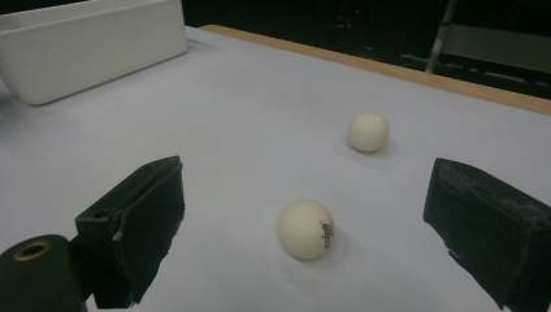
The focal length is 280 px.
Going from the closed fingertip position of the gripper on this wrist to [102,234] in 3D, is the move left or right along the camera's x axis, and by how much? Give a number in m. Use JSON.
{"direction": "left", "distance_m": 0.045}

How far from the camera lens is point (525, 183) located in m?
0.26

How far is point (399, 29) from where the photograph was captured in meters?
1.89

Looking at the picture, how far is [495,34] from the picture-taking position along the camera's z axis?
1.42 metres

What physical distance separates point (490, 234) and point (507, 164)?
0.900 feet

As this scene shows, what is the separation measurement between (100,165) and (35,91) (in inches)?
7.13

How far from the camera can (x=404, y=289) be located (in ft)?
0.61

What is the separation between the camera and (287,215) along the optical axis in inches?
7.65

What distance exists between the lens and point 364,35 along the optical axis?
79.79 inches

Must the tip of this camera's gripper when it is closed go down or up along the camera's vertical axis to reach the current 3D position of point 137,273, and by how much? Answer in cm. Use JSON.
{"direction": "down", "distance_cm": 2.1}

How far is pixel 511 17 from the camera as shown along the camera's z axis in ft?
5.27

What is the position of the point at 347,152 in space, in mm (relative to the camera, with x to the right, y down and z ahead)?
(75, -3, 294)

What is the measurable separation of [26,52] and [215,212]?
0.32 m

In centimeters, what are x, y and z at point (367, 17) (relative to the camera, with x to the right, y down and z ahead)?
(63.7, -95.5, 194.6)

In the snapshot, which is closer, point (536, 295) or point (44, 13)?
point (536, 295)

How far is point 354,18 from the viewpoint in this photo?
2.00 meters

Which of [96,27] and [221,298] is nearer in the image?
[221,298]

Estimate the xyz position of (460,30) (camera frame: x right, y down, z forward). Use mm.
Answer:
(982, -661, 1483)

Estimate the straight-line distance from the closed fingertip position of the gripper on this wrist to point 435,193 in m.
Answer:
0.05

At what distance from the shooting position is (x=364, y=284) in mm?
188

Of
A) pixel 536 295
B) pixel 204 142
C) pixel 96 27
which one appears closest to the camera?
pixel 536 295

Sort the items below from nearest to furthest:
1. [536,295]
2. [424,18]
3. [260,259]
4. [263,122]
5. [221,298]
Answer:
1. [536,295]
2. [221,298]
3. [260,259]
4. [263,122]
5. [424,18]

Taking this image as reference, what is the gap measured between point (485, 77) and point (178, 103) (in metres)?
2.17

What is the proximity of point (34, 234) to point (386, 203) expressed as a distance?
28.7 cm

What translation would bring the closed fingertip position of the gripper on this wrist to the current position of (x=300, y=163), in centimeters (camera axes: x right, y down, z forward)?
(1.7, 0.1, 17.1)

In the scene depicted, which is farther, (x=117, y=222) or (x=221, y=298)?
(x=221, y=298)

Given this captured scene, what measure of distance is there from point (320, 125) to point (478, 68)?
2084 mm
